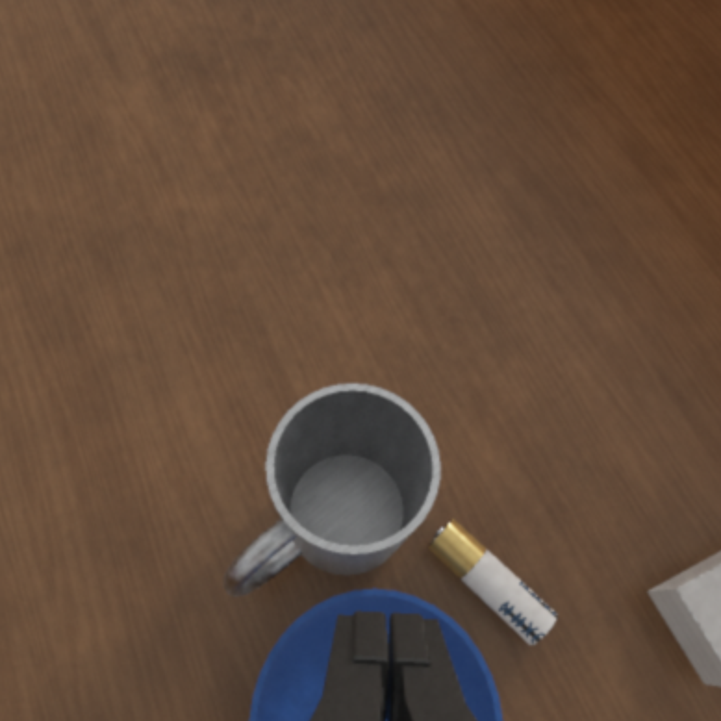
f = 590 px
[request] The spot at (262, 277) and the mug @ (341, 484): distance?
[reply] approx 14.8 cm
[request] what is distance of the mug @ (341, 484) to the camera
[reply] Approximately 32.9 cm.
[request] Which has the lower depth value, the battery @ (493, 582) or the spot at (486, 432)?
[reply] The battery @ (493, 582), it seems.
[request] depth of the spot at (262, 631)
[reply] The depth is 29.9 cm.
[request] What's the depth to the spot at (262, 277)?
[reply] About 38.8 cm.
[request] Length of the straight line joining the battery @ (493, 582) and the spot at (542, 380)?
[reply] The distance is about 13.1 cm.
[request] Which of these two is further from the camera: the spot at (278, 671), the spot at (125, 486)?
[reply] The spot at (125, 486).
